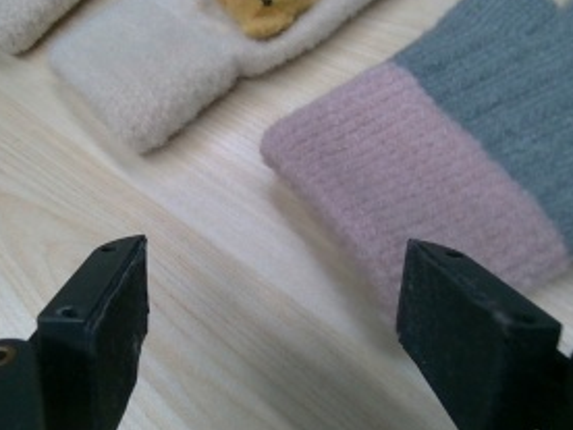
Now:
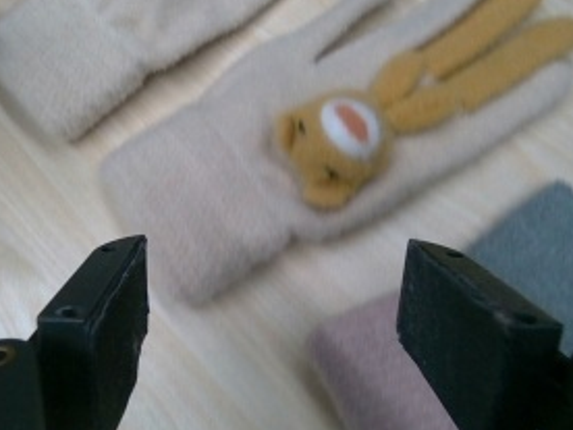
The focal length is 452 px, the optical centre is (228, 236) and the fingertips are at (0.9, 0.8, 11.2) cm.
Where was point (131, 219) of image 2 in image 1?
[77, 79]
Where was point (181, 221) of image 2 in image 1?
[125, 69]
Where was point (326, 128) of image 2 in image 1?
out of view
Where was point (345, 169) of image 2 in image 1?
out of view
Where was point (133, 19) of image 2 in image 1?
out of view
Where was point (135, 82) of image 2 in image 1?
out of view
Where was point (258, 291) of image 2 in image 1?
[212, 134]
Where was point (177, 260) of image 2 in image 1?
[125, 101]
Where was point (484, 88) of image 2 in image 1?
out of view
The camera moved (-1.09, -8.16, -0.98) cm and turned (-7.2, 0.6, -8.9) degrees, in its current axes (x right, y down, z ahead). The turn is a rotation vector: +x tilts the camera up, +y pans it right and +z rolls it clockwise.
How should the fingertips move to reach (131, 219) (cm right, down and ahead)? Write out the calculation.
In image 1: (77, 79)
Lens distortion: small
With the camera's turn undone = (77, 79) rotated by (7.2, -0.6, 8.9) degrees = (95, -12)
Parallax in y = -12 - 219 = -231 px
Pixels from centre = -12 - 236 = -248 px
Depth = (focal length * move down - pixels from centre * move ahead) / parallax = (452 * (-8.16) - (-248) * (-0.98)) / (-231) = (-3688.32 - 243.04) / (-231) = -3931.36 / (-231) = 17.0 cm
Right of the camera = (x - centre x) * depth / focal length = (131 - 228) * 17.0 / 452 = -3.6 cm
Down from the camera = (y - centre y) * depth / focal length = (219 - 236) * 17.0 / 452 = -0.6 cm
Offset = (right, down, depth) - fingertips = (-3.6, -0.6, 17.0) - (0.9, 0.8, 11.2) = (-4.5, -1.4, 5.8) cm
Would closing now pinch that exact spot? no
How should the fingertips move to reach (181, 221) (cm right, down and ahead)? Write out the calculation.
In image 1: (125, 69)
Lens distortion: small
With the camera's turn undone = (125, 69) rotated by (7.2, -0.6, 8.9) degrees = (147, -15)
Parallax in y = -15 - 221 = -236 px
Pixels from centre = -15 - 236 = -251 px
Depth = (focal length * move down - pixels from centre * move ahead) / parallax = (452 * (-8.16) - (-251) * (-0.98)) / (-236) = (-3688.32 - 245.98) / (-236) = -3934.3 / (-236) = 16.7 cm
Right of the camera = (x - centre x) * depth / focal length = (181 - 228) * 16.7 / 452 = -1.7 cm
Down from the camera = (y - centre y) * depth / focal length = (221 - 236) * 16.7 / 452 = -0.6 cm
Offset = (right, down, depth) - fingertips = (-1.7, -0.6, 16.7) - (0.9, 0.8, 11.2) = (-2.6, -1.4, 5.5) cm
Would closing now pinch that exact spot? no
